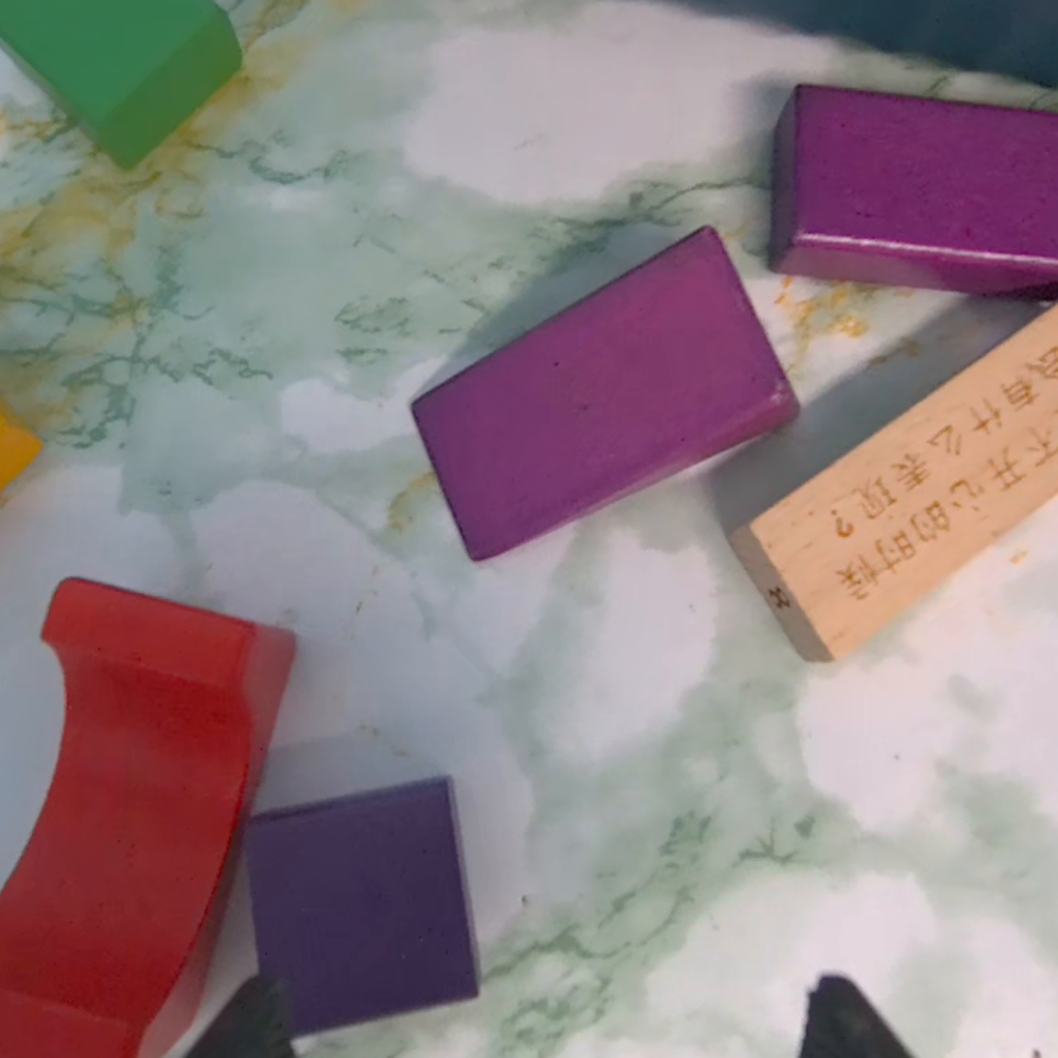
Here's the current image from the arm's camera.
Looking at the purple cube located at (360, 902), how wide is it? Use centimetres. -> 3.0
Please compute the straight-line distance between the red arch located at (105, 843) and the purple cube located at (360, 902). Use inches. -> 1.5
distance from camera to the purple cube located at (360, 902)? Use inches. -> 5.3
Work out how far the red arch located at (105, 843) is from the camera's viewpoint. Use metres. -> 0.133
